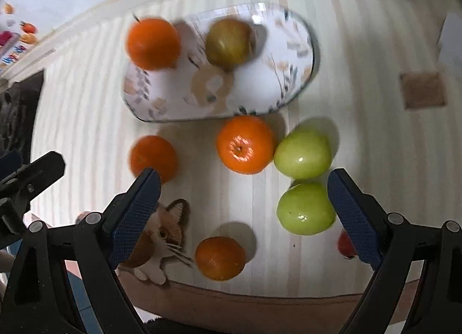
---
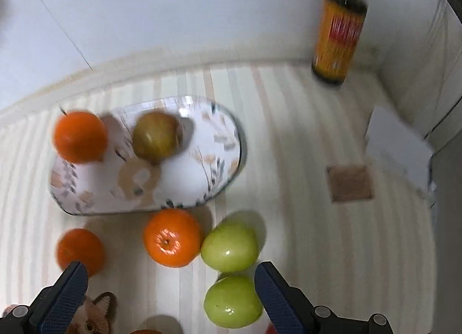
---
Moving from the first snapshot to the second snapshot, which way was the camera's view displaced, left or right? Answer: Right
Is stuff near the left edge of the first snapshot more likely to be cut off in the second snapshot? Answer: Yes
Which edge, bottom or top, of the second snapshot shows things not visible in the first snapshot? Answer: Top
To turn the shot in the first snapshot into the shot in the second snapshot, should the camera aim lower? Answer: No
